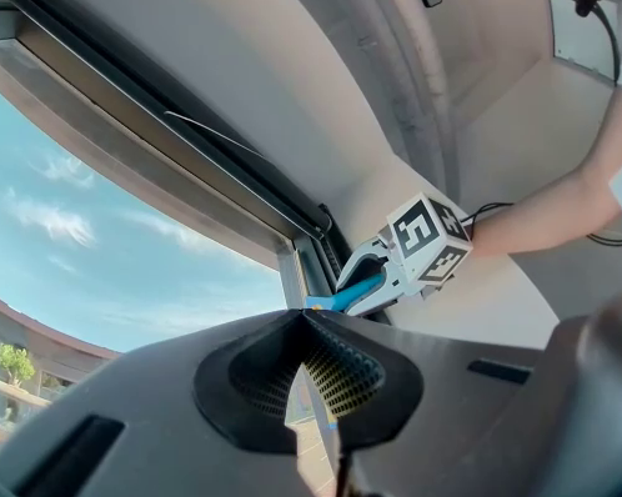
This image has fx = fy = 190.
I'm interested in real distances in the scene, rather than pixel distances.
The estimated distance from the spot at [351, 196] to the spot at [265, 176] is 27 cm.
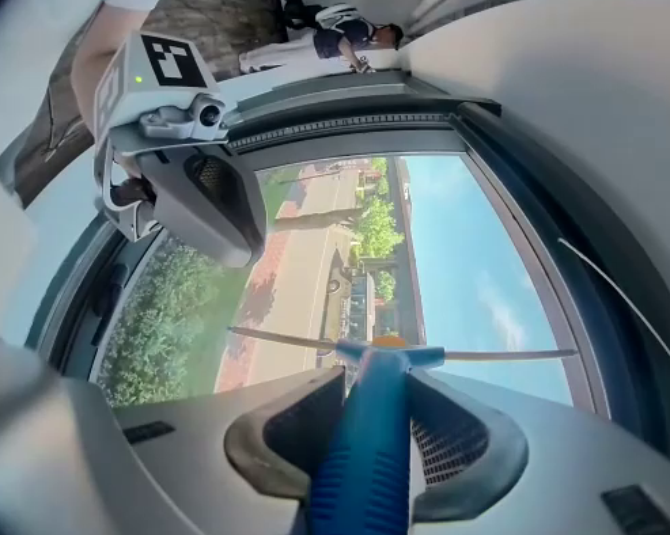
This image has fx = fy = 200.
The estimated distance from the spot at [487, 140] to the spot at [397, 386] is 37 cm.
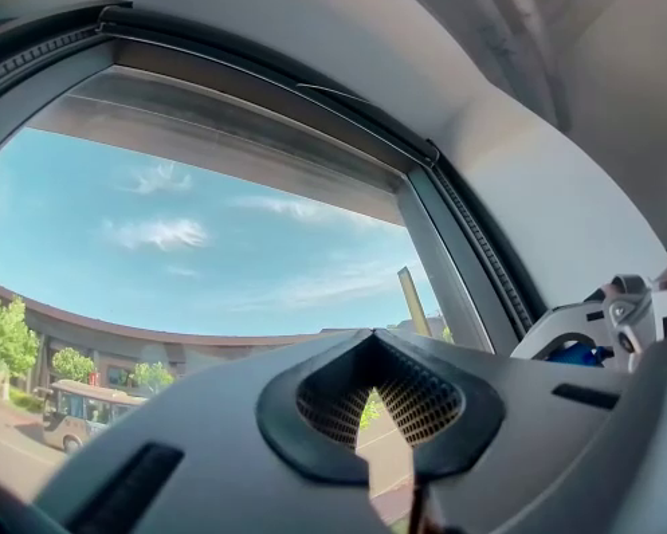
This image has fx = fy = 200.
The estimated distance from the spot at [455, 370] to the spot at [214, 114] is 55 cm.
